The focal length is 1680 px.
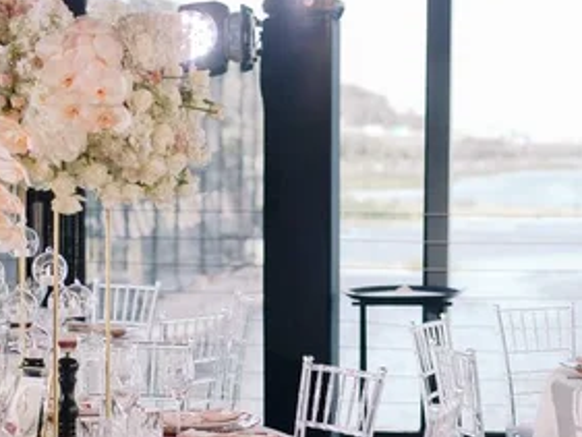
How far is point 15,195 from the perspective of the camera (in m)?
3.95

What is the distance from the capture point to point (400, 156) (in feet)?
43.5

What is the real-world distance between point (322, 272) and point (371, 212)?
11.3 feet

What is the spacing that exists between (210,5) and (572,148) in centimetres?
726

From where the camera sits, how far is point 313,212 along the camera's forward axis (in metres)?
7.81

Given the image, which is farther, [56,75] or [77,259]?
[77,259]

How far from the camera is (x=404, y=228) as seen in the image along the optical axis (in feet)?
48.8

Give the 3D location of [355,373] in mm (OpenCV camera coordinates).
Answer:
(186, 451, 4865)

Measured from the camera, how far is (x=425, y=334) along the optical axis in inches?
230

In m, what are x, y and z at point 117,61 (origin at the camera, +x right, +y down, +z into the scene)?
(-0.39, -0.35, 3.78)

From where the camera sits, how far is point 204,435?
4.16 metres

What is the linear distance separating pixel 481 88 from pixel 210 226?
2.16 meters

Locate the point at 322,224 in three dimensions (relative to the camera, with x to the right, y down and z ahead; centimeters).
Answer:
(14, 3, 781)

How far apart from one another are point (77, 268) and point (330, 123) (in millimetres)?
1410

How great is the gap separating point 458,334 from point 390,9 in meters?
5.23

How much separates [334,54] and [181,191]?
3.87 meters

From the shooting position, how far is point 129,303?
9.10 meters

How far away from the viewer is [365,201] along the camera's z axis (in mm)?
12425

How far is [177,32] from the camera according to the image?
3928 mm

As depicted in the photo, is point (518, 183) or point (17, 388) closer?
point (17, 388)

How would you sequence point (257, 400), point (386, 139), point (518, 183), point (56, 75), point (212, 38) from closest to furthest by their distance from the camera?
point (56, 75) < point (212, 38) < point (257, 400) < point (386, 139) < point (518, 183)

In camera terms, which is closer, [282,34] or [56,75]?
[56,75]

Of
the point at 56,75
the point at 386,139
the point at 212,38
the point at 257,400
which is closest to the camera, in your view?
the point at 56,75
